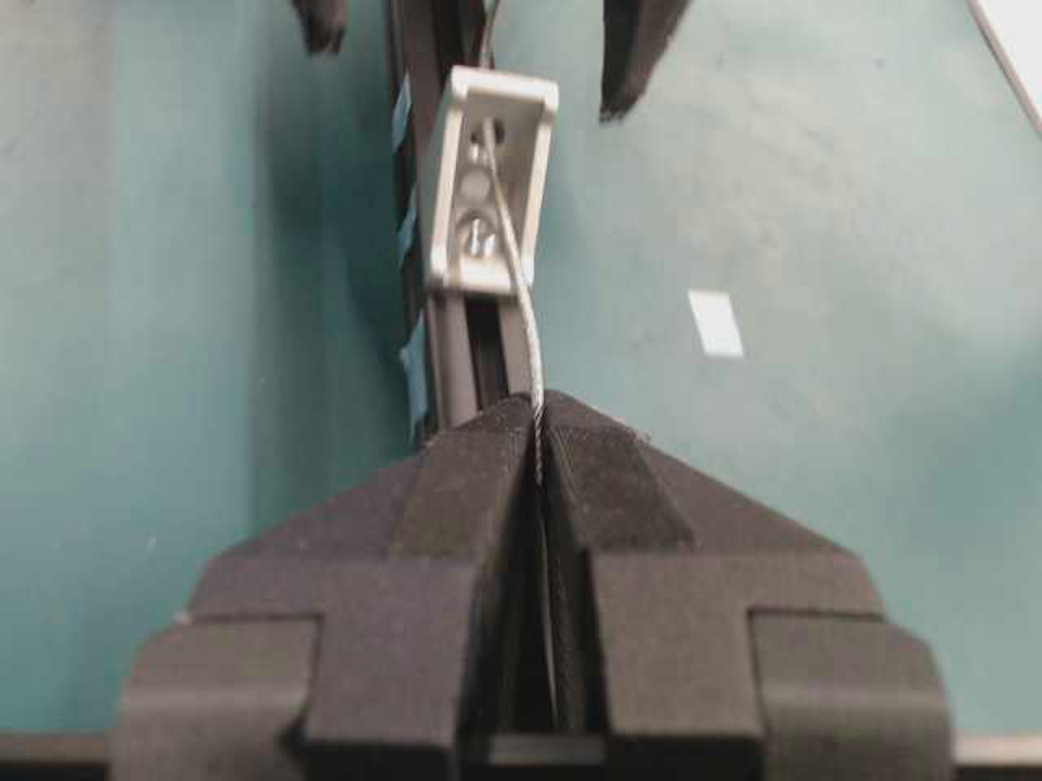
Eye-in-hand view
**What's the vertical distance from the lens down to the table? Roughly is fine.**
The camera is at 179 mm.

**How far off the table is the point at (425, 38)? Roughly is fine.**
It's 35 mm up.

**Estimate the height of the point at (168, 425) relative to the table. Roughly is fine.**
Its height is 0 mm.

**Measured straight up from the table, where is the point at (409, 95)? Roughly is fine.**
Its height is 36 mm.

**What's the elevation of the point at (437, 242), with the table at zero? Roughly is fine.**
It's 41 mm up.

